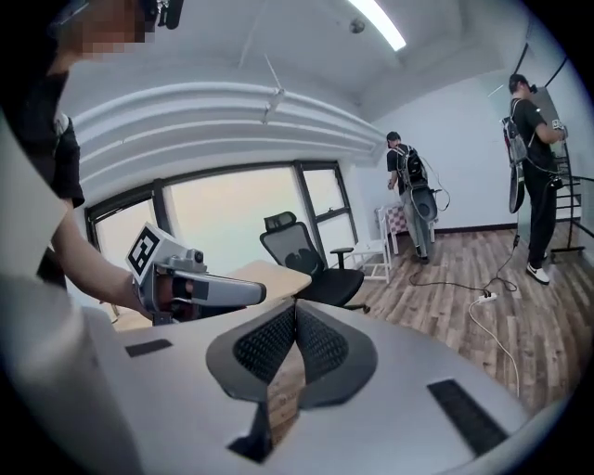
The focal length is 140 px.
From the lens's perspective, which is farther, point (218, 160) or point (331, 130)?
point (331, 130)

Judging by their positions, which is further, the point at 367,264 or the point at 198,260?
the point at 367,264

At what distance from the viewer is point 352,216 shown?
2.437 meters

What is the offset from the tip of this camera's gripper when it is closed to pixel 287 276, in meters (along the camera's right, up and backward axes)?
(-0.049, -0.162, -0.605)

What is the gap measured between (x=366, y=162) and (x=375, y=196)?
693mm

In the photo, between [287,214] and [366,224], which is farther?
[366,224]

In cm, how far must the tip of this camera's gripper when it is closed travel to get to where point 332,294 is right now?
91.6

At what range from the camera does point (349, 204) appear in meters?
2.408

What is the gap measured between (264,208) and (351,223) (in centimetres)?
159.3

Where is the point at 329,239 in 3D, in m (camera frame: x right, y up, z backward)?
(0.486, -0.079, -2.156)

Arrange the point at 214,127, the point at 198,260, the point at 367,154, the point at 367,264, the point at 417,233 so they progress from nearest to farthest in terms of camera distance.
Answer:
the point at 198,260, the point at 214,127, the point at 417,233, the point at 367,264, the point at 367,154

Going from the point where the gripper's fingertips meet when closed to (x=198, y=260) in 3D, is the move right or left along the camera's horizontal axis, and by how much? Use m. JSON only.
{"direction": "left", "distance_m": 0.143}

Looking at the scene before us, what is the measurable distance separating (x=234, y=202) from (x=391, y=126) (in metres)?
3.072

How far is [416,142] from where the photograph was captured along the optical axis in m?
1.757

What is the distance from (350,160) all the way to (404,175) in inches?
39.41

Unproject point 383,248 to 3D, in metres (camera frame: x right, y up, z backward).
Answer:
(0.925, -0.145, -1.370)

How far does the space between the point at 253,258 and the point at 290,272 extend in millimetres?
903

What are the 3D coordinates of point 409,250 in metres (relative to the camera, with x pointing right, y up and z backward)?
(1.846, -0.253, -1.949)

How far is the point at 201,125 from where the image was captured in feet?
2.826

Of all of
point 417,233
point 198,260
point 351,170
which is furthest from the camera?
point 351,170

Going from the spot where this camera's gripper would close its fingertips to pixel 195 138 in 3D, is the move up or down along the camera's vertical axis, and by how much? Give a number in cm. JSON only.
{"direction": "up", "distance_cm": 88.5}

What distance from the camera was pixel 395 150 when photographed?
138.5 cm

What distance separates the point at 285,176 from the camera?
1819mm

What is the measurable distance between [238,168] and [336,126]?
53.36 inches

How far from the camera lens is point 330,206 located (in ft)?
7.296

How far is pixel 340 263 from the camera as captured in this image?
4.045 ft

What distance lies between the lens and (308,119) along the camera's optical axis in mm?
1262
